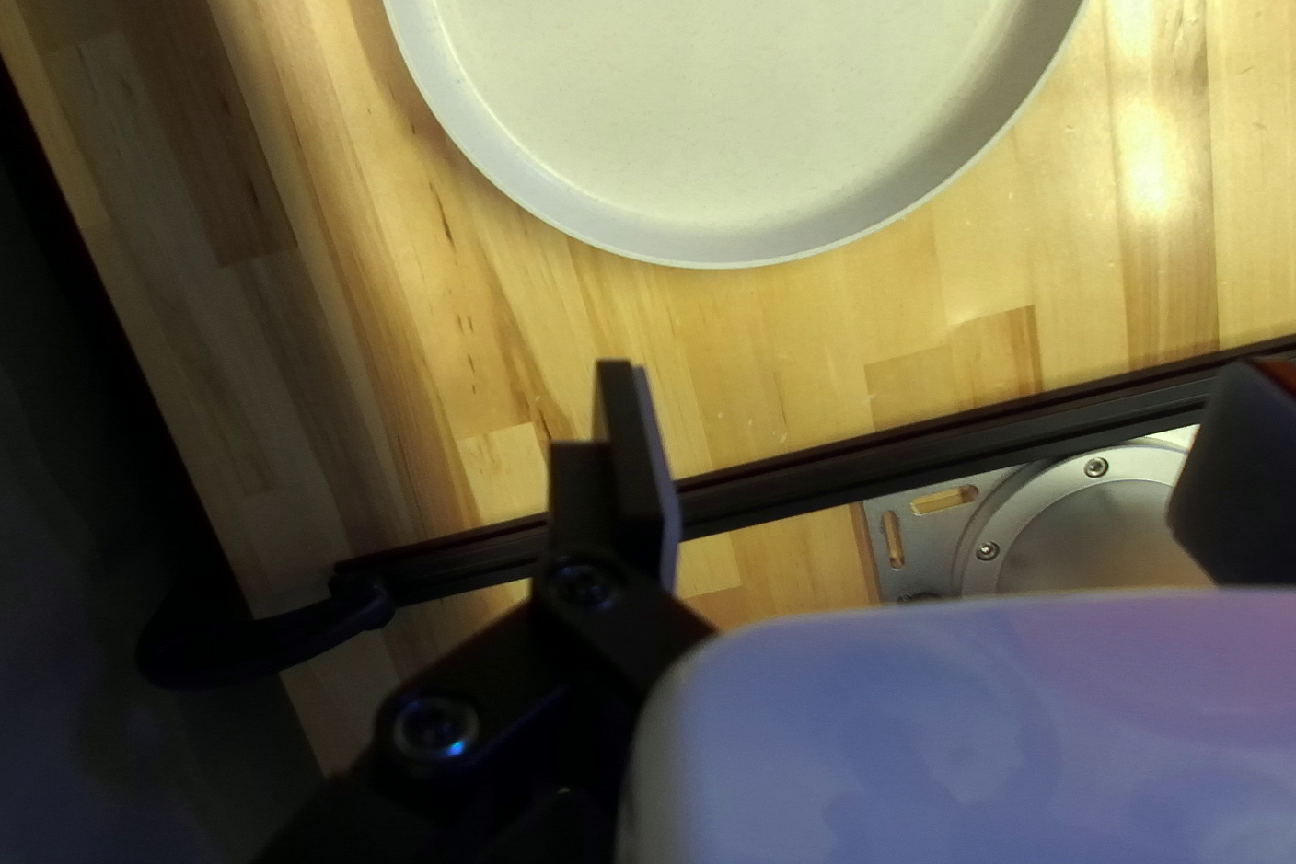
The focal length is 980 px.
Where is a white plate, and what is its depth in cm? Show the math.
Pixel: (723, 62)
Opposite edges: (413, 75), (1043, 75)
Size in pixels = 1043 − 413 = 630 px
Physical size ≈ 22.5 cm
Distance from the camera = focal length × physical size / size in pixels = 980 × 22.5 / 630 = 35.0 cm
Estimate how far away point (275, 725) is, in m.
0.489
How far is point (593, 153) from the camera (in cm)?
37.3
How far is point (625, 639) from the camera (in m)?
0.096
